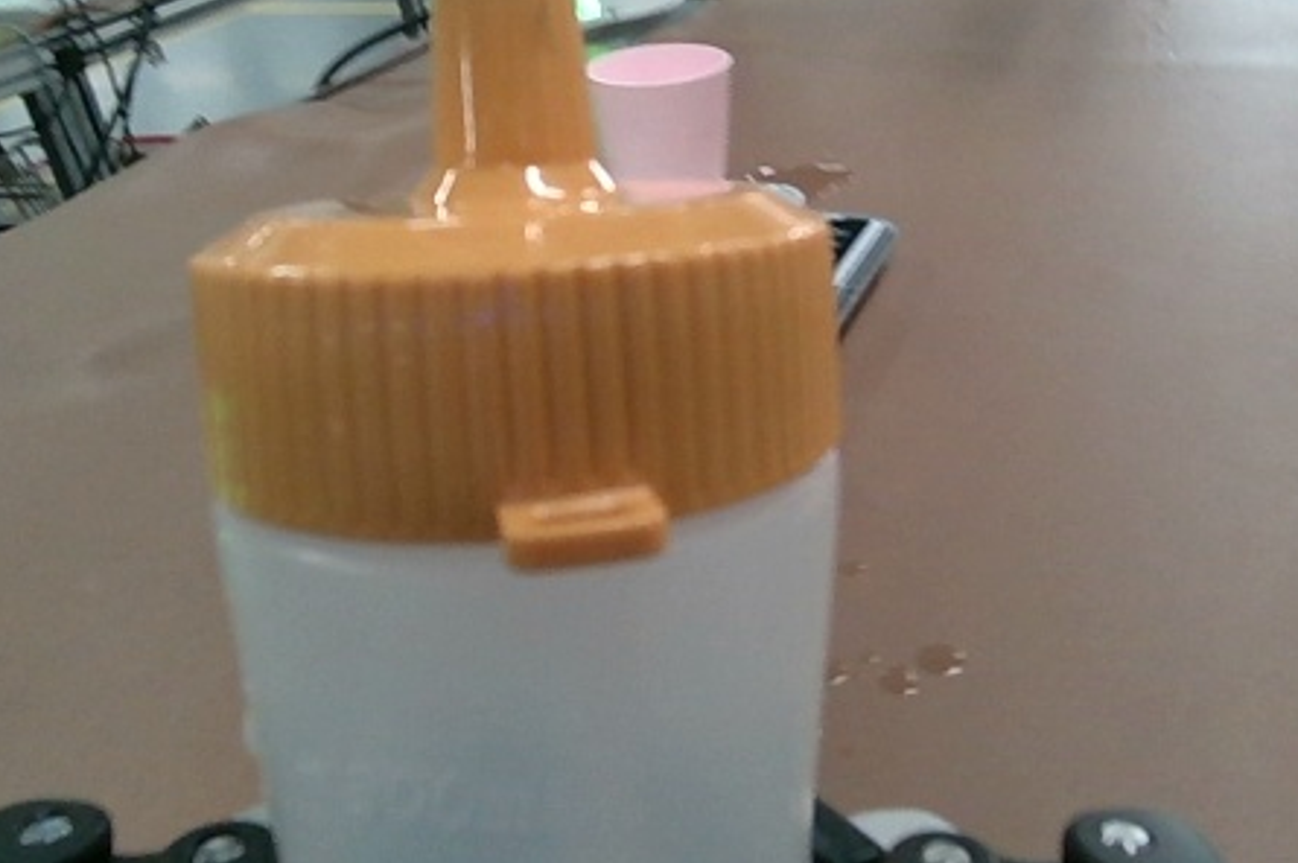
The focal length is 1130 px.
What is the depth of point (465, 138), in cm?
8.9
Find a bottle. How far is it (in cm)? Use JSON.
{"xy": [523, 418], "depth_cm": 7.0}
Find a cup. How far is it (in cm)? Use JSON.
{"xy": [660, 97], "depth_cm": 56.0}
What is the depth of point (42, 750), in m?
0.384
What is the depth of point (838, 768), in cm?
34.8
